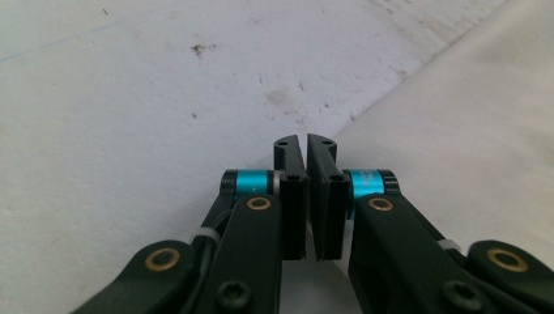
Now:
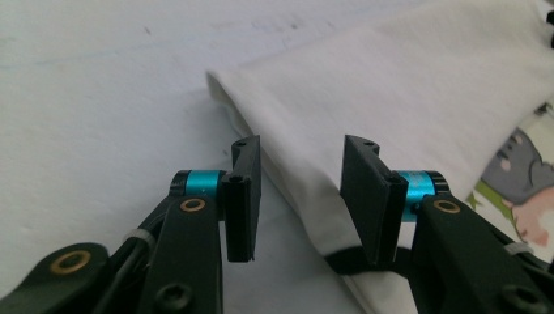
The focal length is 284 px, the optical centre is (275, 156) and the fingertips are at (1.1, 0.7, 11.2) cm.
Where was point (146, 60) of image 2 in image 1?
[107, 40]
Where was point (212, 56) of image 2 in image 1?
[173, 26]
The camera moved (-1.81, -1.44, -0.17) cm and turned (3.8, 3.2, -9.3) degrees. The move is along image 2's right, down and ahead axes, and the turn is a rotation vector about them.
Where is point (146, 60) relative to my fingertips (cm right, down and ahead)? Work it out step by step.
Same point in image 1: (107, 40)
Lens distortion: small
Corrected for the turn = (107, 40) rotated by (-3.8, -3.2, 9.3) degrees = (110, 31)
Parallax in x = 110 - 146 = -36 px
Pixels from centre = 110 - 275 = -165 px
Depth = (focal length * move right - pixels from centre * move ahead) / parallax = (284 * (-1.81) - (-165) * (-0.17)) / (-36) = (-514.04 - 28.05) / (-36) = -542.09 / (-36) = 15.1 cm
Right of the camera = (x - centre x) * depth / focal length = (146 - 275) * 15.1 / 284 = -6.9 cm
Down from the camera = (y - centre y) * depth / focal length = (60 - 156) * 15.1 / 284 = -5.1 cm
Offset = (right, down, depth) - fingertips = (-6.9, -5.1, 15.1) - (1.1, 0.7, 11.2) = (-8.0, -5.8, 3.9) cm
Is that point where the fingertips would close? no
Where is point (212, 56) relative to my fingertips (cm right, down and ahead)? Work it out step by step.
Same point in image 1: (173, 26)
Lens distortion: small
Corrected for the turn = (173, 26) rotated by (-3.8, -3.2, 9.3) degrees = (179, 30)
Parallax in x = 179 - 212 = -33 px
Pixels from centre = 179 - 275 = -96 px
Depth = (focal length * move right - pixels from centre * move ahead) / parallax = (284 * (-1.81) - (-96) * (-0.17)) / (-33) = (-514.04 - 16.32) / (-33) = -530.36 / (-33) = 16.1 cm
Right of the camera = (x - centre x) * depth / focal length = (212 - 275) * 16.1 / 284 = -3.6 cm
Down from the camera = (y - centre y) * depth / focal length = (56 - 156) * 16.1 / 284 = -5.7 cm
Offset = (right, down, depth) - fingertips = (-3.6, -5.7, 16.1) - (1.1, 0.7, 11.2) = (-4.7, -6.4, 4.9) cm
Is that point where the fingertips would close? no
